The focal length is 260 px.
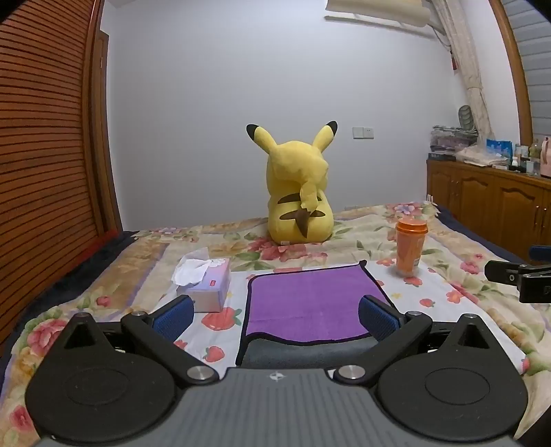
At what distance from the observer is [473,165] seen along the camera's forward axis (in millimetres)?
1283

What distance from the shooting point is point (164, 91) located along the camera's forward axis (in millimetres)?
1538

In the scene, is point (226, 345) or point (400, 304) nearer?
point (226, 345)

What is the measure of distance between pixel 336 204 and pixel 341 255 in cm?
122.9

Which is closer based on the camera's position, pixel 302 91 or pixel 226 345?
pixel 226 345

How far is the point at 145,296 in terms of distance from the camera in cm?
57.8

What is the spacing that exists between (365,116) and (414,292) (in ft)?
5.354

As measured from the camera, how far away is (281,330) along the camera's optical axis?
0.433 meters

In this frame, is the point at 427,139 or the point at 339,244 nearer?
the point at 339,244

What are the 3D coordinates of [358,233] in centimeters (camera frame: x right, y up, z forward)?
(30.3, 1.7, 93.7)

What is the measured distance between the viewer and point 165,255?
0.821m

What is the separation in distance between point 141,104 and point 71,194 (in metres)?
1.274

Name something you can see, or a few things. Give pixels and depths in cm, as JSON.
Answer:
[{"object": "purple towel", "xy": [310, 303], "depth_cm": 50.8}, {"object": "orange cup", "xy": [410, 247], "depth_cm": 54.8}, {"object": "yellow plush toy", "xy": [300, 192], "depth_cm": 83.6}, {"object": "tissue box", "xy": [207, 282], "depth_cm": 50.1}]

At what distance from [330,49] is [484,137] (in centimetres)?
133.6

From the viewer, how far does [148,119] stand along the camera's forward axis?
1.594 meters

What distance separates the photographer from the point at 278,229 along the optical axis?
0.869 metres

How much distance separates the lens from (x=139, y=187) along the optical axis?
1761 mm

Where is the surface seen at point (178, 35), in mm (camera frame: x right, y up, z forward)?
(-757, 1548, 1385)
